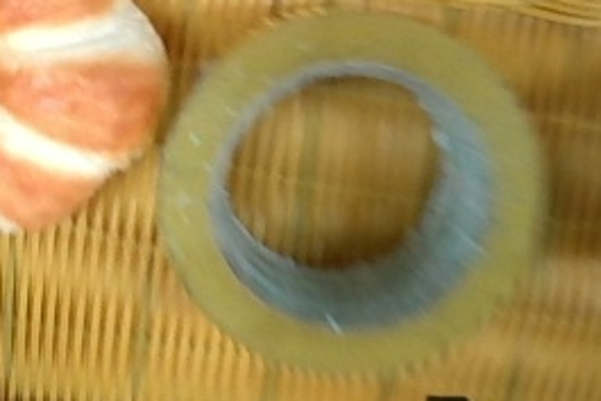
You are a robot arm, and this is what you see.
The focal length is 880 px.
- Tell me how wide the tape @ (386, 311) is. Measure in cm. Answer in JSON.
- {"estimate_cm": 11.1}
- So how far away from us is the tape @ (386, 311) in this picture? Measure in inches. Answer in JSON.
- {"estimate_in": 10.6}
